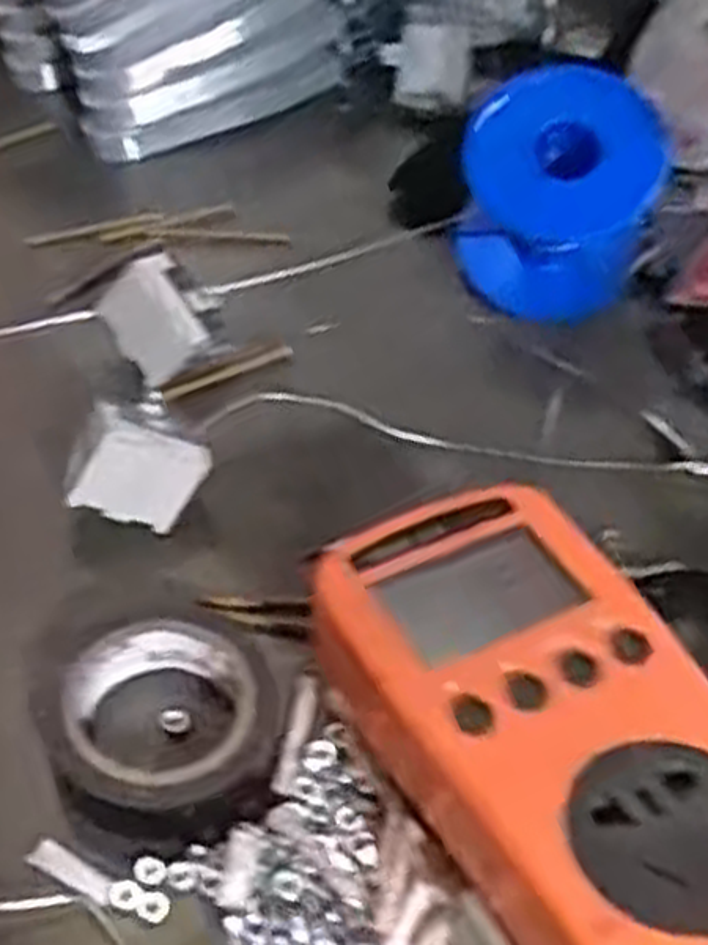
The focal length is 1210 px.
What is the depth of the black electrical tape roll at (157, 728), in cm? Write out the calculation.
Edge pixels: (167, 611), (167, 842)
Real size ~ 6.2 cm
Size in pixels = 842 - 611 = 231 px
Distance from the camera = focal length * real size / size in pixels = 1210 * 6.2 / 231 = 32.5 cm
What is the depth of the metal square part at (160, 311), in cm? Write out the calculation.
Edge pixels: (119, 271), (191, 363)
Real size ~ 4.1 cm
Size in pixels = sqrt((191 - 119)**2 + (363 - 271)**2) = 117 px
Distance from the camera = focal length * real size / size in pixels = 1210 * 4.1 / 117 = 42.4 cm
